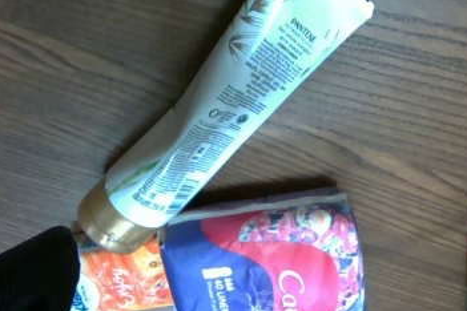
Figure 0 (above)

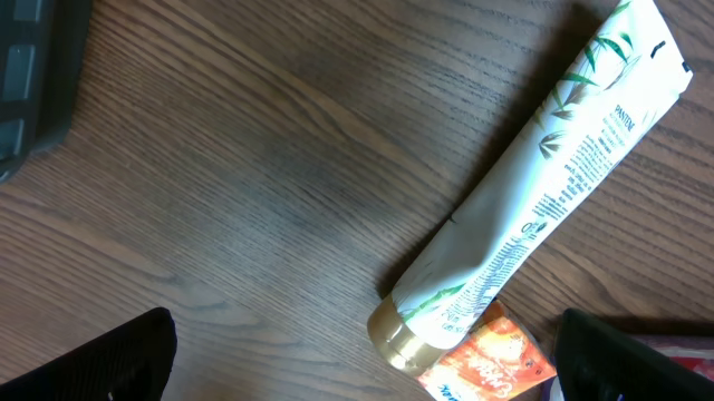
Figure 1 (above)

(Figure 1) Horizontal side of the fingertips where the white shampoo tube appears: right
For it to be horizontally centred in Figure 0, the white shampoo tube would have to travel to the left.
